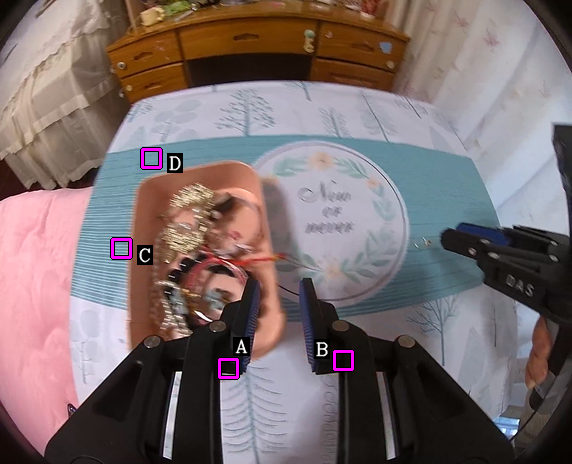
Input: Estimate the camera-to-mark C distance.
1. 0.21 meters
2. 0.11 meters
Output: 1
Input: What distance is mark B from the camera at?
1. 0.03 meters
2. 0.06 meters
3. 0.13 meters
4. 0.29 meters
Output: 2
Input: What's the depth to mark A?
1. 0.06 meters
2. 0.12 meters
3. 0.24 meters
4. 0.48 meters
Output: 1
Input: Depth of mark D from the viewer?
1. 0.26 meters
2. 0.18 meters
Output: 1
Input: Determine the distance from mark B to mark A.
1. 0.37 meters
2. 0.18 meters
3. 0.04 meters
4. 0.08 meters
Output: 3
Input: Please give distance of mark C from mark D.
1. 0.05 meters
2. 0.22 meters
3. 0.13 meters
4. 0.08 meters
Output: 3
